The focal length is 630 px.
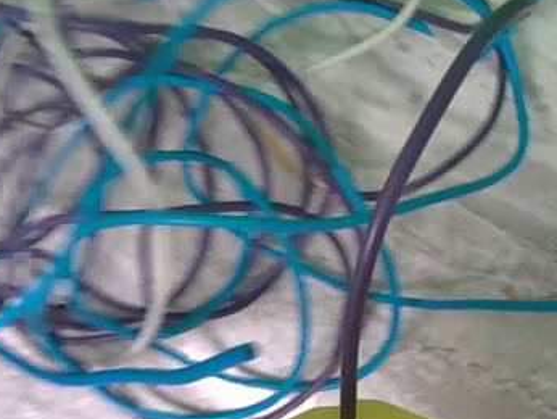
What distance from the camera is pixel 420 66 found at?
0.123 meters

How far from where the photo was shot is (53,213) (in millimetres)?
160

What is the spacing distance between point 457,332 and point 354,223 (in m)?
0.030

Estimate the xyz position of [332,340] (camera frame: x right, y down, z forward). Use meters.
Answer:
(0.012, 0.027, 0.132)

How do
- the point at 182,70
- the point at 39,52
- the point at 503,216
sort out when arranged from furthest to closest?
the point at 39,52 → the point at 182,70 → the point at 503,216

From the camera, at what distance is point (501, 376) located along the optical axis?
0.118m

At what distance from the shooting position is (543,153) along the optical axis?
114mm

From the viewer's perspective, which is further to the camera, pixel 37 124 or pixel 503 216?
pixel 37 124

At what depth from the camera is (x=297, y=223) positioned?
12.4cm

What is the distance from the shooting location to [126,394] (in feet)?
0.500

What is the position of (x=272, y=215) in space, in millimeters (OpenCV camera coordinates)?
(-1, 1, 132)

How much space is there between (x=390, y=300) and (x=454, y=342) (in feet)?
0.049

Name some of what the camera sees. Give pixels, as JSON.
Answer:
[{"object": "dark cable", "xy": [390, 199]}]

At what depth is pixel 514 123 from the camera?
11.6 cm

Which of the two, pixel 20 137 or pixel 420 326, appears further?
pixel 20 137

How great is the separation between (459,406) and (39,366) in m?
0.099

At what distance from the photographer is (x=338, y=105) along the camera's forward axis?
0.427 feet

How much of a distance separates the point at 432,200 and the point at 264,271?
40mm
